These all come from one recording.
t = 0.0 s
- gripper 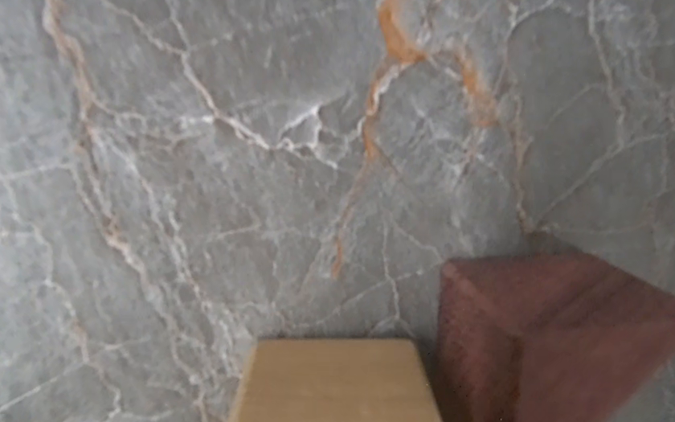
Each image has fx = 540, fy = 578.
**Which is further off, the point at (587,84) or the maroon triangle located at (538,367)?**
point at (587,84)

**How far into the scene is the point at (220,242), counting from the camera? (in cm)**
9.1

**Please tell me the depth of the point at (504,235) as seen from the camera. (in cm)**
10.1

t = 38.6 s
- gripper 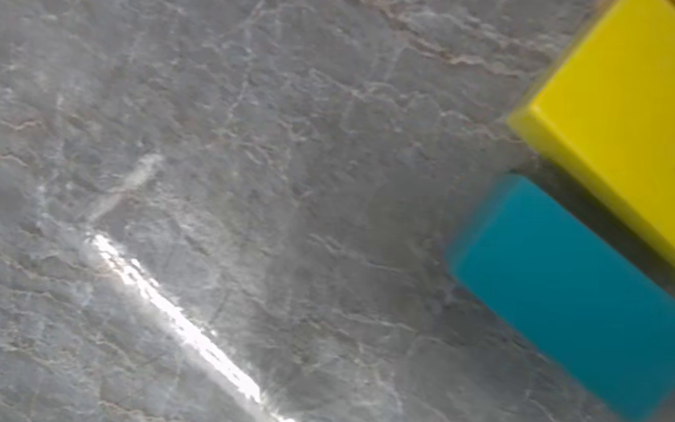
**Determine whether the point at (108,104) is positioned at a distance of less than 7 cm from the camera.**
no

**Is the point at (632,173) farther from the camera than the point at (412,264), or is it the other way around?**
point at (412,264)

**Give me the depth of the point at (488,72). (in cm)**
13.8

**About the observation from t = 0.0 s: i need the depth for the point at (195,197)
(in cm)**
8.9

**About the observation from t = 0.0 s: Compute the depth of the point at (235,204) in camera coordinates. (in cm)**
9.0

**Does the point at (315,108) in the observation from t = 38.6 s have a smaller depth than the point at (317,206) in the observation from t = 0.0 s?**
no

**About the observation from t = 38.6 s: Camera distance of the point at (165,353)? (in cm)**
15.2

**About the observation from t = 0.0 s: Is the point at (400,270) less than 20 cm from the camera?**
yes

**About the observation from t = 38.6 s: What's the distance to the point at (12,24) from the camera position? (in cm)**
15.2

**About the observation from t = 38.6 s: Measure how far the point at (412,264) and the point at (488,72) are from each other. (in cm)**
4.8

